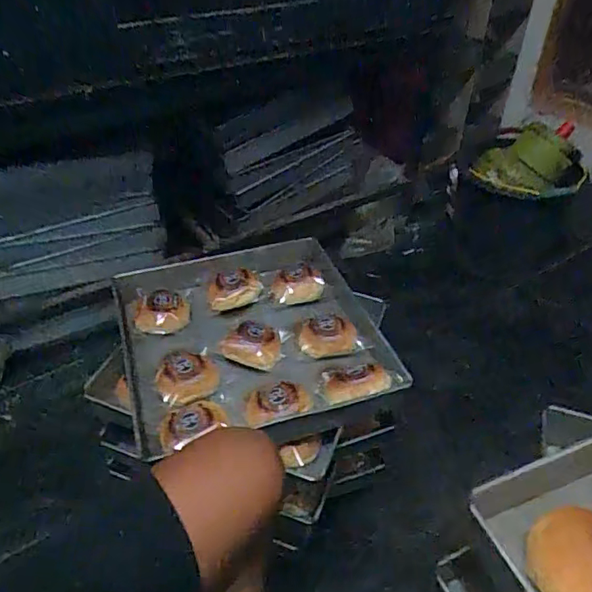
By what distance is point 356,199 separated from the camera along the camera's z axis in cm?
149.4

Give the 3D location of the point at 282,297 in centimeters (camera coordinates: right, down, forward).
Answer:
(-2.5, 0.3, 96.4)

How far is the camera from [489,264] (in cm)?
158.9

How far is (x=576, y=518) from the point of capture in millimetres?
457

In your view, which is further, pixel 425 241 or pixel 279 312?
pixel 425 241

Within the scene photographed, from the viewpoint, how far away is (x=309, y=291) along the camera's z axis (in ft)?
3.164

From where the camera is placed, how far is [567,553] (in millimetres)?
442

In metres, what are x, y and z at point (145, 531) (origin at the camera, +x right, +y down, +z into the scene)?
(-0.315, 0.493, 1.093)

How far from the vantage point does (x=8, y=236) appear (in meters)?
1.206

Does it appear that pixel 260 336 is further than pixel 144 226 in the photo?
No

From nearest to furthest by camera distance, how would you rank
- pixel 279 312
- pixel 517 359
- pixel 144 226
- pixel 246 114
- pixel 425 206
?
pixel 279 312, pixel 246 114, pixel 144 226, pixel 517 359, pixel 425 206

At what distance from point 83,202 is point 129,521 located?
2.349 feet

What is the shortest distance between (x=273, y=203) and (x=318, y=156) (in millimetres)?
173

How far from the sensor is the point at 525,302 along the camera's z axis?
1.430m

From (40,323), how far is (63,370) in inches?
5.00

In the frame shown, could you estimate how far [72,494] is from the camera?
1.124m

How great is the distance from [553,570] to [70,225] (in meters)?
1.135

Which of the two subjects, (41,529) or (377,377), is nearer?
(377,377)

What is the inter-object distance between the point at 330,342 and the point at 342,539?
34.8 centimetres

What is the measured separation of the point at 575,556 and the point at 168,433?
0.523 meters

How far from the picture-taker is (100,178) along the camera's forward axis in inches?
47.50

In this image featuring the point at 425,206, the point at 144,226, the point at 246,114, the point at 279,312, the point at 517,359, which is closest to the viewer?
the point at 279,312

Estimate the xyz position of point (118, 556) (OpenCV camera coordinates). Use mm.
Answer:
(-366, 534, 1073)
